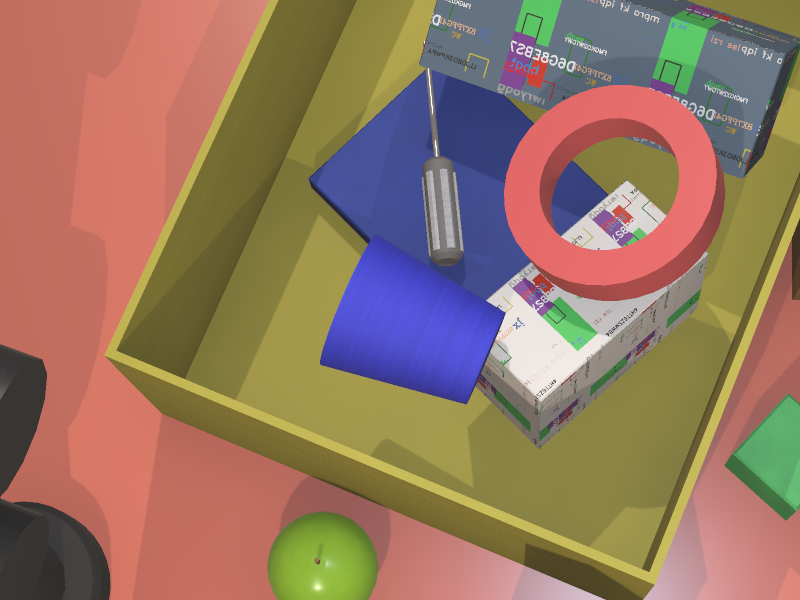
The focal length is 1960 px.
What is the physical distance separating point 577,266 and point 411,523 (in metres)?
0.21

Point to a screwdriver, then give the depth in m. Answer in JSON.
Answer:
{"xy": [441, 198], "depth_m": 1.140}

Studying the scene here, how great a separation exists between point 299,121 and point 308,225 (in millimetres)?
65

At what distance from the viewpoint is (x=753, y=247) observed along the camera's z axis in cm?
116.6

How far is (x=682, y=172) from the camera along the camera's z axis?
1027 mm

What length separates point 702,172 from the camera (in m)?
1.02

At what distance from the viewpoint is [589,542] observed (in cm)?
113.1

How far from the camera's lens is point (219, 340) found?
1.17 meters

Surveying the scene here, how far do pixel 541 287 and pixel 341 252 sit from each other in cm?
16.6

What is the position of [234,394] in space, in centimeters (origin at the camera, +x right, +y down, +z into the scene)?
(-9.8, 5.6, 116.3)

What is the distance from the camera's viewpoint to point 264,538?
45.09 inches

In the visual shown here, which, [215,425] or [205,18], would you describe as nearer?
[215,425]

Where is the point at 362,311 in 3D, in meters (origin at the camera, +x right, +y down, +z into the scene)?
(-0.019, 0.006, 0.990)

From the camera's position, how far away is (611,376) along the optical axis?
109.9 cm

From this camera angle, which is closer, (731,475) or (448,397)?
(448,397)

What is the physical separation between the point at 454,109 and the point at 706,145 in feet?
0.65

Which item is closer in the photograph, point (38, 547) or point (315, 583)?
point (38, 547)

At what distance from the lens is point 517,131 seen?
1169mm
